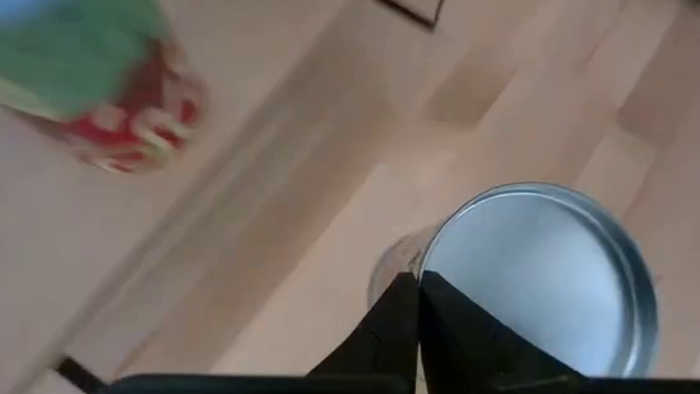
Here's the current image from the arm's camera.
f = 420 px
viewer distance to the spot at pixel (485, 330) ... 7cm
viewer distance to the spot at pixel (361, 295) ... 31cm
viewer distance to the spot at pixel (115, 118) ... 15cm
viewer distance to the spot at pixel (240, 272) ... 31cm
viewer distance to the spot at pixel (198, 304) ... 30cm
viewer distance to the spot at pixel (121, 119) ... 15cm
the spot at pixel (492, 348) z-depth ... 6cm
